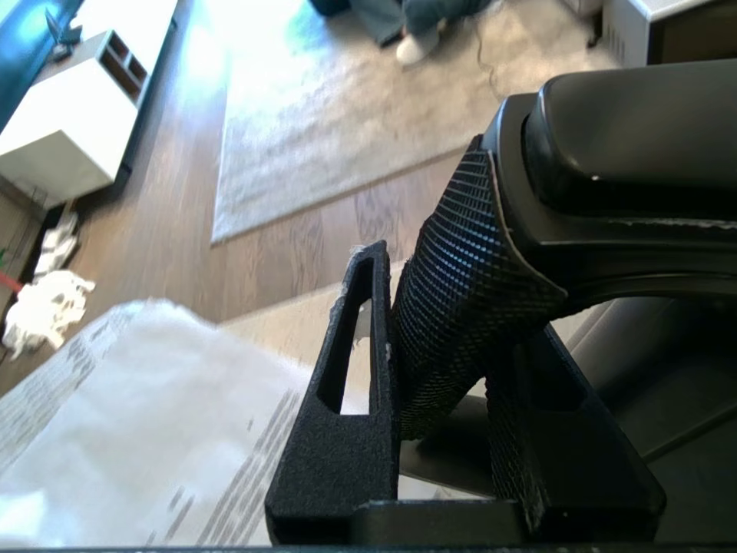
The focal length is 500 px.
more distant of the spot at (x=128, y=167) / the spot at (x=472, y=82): The spot at (x=128, y=167)
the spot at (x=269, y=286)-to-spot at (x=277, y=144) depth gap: 1.6 feet
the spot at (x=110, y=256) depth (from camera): 7.2 feet
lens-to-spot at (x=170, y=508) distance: 1.1 feet
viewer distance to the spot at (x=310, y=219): 6.2 feet
